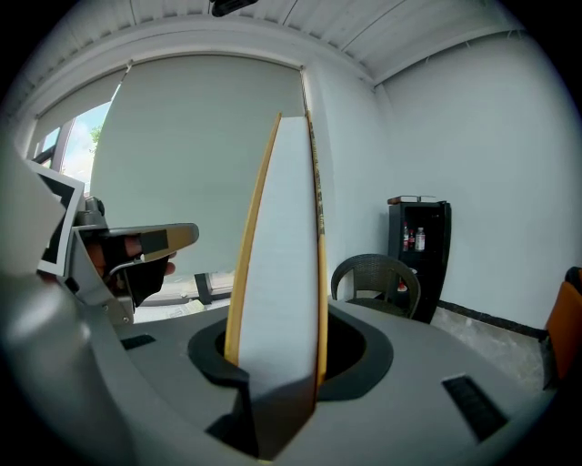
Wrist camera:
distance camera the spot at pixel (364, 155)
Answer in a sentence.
Seen from the camera, the spot at pixel (364, 155) lies at a depth of 111.5 cm.
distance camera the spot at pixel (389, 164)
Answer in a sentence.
Seen from the camera, the spot at pixel (389, 164) lies at a depth of 134.5 cm.
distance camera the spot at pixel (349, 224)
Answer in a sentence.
Seen from the camera, the spot at pixel (349, 224) lies at a depth of 103.7 cm.
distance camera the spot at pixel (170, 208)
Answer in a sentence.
Seen from the camera, the spot at pixel (170, 208) lies at a depth of 71.9 cm.
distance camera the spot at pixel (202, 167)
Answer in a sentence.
Seen from the camera, the spot at pixel (202, 167) lies at a depth of 78.7 cm.
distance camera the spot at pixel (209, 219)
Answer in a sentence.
Seen from the camera, the spot at pixel (209, 219) lies at a depth of 83.4 cm.
